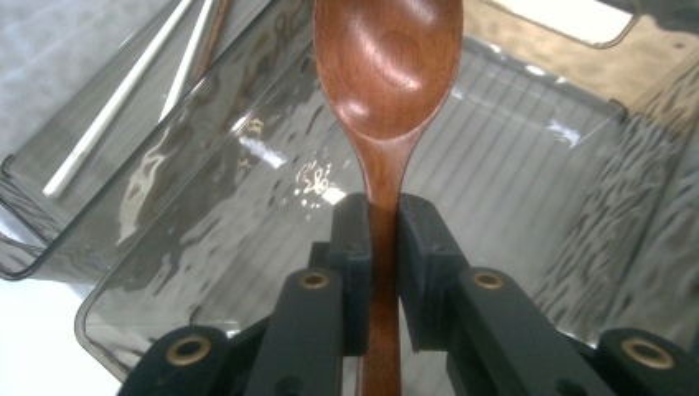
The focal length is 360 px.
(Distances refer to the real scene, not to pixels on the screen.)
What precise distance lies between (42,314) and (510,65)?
330mm

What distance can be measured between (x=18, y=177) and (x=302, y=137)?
0.641ft

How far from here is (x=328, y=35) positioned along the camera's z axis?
3.25 inches

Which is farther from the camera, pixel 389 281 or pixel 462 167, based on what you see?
pixel 462 167

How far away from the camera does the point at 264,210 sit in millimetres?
218

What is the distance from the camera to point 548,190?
0.688 ft

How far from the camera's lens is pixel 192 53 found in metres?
0.257

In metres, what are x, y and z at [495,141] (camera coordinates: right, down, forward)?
(0.090, -0.035, 0.221)

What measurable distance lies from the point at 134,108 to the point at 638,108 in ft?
1.080

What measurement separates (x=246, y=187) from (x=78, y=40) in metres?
0.163

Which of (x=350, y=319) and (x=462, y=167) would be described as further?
(x=462, y=167)

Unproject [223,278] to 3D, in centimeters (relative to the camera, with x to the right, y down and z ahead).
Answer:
(-7.3, 4.6, 20.7)

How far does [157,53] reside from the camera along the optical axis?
0.865ft

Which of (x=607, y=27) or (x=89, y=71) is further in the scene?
(x=89, y=71)

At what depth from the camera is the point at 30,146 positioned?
9.82 inches

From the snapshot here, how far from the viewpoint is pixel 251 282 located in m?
0.205

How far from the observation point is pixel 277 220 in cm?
21.6

